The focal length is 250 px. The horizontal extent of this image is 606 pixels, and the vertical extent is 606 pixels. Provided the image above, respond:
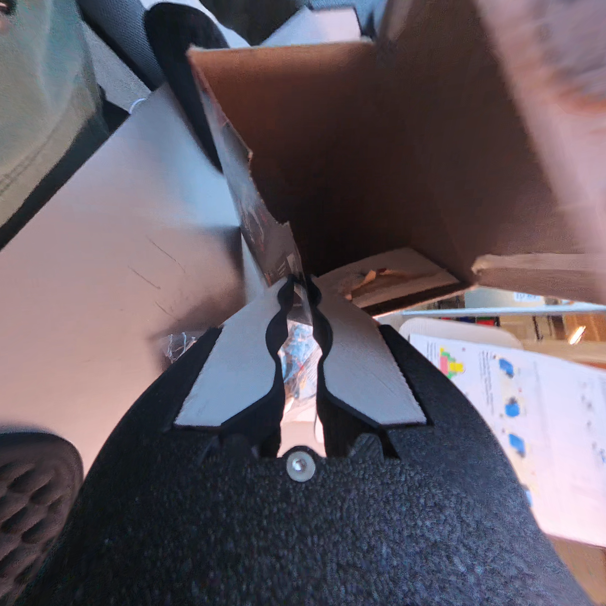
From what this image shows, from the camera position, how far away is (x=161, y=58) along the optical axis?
0.28 m

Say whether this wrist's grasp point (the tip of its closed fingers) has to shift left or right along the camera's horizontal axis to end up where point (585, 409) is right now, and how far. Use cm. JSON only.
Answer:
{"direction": "right", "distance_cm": 51.1}

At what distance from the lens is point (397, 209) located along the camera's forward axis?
6.59 inches

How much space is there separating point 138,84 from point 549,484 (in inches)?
37.42

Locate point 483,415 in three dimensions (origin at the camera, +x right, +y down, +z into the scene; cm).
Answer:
(32.1, 19.9, 45.1)

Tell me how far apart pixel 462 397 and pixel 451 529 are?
0.04 meters

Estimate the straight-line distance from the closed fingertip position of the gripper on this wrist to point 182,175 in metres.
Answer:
0.24

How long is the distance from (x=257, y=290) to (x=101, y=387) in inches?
8.76

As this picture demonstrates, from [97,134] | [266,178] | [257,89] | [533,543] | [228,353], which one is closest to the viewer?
[533,543]

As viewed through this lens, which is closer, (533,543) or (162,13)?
(533,543)

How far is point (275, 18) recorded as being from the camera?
0.29 metres

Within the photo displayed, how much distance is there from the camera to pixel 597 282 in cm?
7.5

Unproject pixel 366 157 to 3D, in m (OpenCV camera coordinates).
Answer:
(0.042, -0.096, 0.168)

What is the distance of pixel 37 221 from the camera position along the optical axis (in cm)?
19.3

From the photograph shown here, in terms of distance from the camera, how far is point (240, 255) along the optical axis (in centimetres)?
36.8

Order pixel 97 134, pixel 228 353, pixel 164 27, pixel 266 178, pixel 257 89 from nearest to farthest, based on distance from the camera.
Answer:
pixel 228 353 < pixel 257 89 < pixel 266 178 < pixel 97 134 < pixel 164 27

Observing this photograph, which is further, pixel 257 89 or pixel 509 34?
pixel 257 89

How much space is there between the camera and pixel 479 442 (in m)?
0.06

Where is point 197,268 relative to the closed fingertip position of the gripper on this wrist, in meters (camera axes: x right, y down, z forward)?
(-0.128, -0.027, 0.156)

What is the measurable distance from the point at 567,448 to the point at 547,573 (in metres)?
0.60

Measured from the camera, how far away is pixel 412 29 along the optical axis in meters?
0.10

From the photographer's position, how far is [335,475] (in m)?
0.05

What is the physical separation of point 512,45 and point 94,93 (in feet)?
1.05

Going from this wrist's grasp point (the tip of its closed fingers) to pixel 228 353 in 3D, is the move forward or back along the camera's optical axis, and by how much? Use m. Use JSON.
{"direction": "back", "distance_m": 0.069}

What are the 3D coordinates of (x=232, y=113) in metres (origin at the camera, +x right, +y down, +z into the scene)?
(-0.041, -0.111, 0.148)

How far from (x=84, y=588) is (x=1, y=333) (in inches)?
8.85
